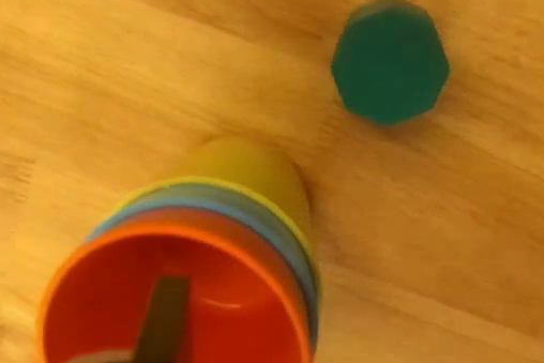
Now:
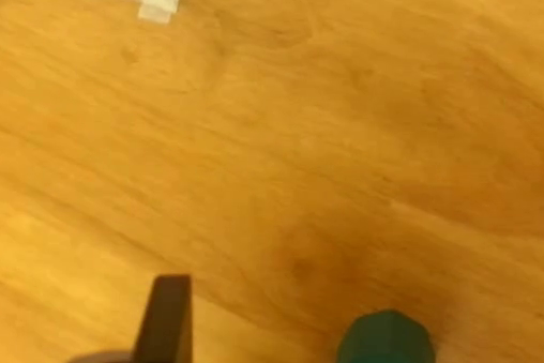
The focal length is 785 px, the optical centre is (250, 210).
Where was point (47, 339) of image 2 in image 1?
[12, 92]
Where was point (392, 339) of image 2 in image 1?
[393, 5]
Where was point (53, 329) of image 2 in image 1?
[17, 78]
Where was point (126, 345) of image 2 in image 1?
[100, 85]
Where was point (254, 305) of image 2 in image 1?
[236, 14]
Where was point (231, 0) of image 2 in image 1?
out of view
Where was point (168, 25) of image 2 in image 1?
out of view
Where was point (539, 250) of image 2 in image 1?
out of view
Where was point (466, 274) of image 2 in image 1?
out of view
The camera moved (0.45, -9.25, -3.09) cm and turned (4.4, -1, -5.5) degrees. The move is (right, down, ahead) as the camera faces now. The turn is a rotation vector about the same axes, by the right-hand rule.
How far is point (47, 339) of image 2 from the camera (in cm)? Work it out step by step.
Match in image 1: (12, 92)
Lens distortion: small
With the camera's turn undone = (12, 92) rotated by (-4.4, 1, 5.5) degrees = (38, 132)
Disparity in y = 132 - 339 = -207 px
Pixels from centre = 132 - 210 = -78 px
Depth = (focal length * move down - pixels from centre * move ahead) / disparity = (785 * (-9.25) - (-78) * (-3.09)) / (-207) = (-7261.25 - 241.02) / (-207) = -7502.27 / (-207) = 36.2 cm
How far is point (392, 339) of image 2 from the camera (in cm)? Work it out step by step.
Match in image 1: (393, 5)
Lens distortion: small
With the camera's turn undone = (393, 5) rotated by (-4.4, 1, 5.5) degrees = (421, 83)
Disparity in y = 83 - 339 = -256 px
Pixels from centre = 83 - 210 = -127 px
Depth = (focal length * move down - pixels from centre * move ahead) / disparity = (785 * (-9.25) - (-127) * (-3.09)) / (-256) = (-7261.25 - 392.43) / (-256) = -7653.68 / (-256) = 29.9 cm
